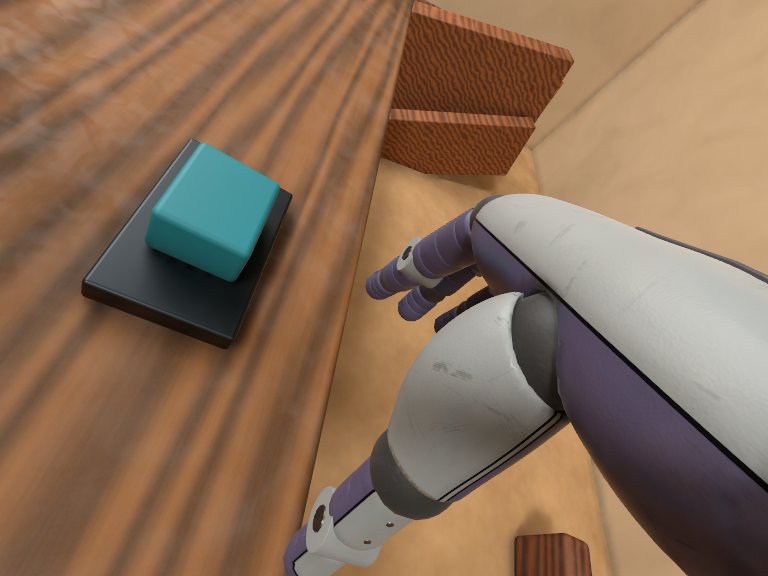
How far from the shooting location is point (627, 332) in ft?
0.20

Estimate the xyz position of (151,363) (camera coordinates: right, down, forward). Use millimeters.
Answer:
(-186, 60, 325)

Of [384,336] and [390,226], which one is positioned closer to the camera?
[384,336]

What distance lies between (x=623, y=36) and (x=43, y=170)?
3.40m

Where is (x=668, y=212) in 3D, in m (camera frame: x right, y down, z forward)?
(1.450, -0.385, 2.070)

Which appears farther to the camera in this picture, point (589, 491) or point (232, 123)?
point (589, 491)

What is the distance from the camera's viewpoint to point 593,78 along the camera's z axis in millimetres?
2924

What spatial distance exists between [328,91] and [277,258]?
36.1 cm

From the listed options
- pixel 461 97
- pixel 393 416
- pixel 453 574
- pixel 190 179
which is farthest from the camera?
pixel 461 97

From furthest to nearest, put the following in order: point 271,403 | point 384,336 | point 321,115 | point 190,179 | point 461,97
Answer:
1. point 461,97
2. point 384,336
3. point 321,115
4. point 271,403
5. point 190,179

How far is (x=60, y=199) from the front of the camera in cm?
34.7

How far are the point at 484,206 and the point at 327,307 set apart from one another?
1.110 ft

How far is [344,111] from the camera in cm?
65.9

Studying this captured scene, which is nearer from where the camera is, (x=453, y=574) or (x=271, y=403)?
(x=271, y=403)

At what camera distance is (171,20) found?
53.3cm

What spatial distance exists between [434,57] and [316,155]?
64.90 inches

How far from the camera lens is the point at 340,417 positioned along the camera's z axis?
126.2 centimetres

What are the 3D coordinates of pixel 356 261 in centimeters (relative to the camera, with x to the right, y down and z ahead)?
(-3.5, -3.3, 51.2)

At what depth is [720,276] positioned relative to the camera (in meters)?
0.06

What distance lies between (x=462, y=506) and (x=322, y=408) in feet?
3.90

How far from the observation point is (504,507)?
4.760 ft

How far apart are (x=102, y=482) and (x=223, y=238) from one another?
7.47 inches

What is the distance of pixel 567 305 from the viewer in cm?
7.4
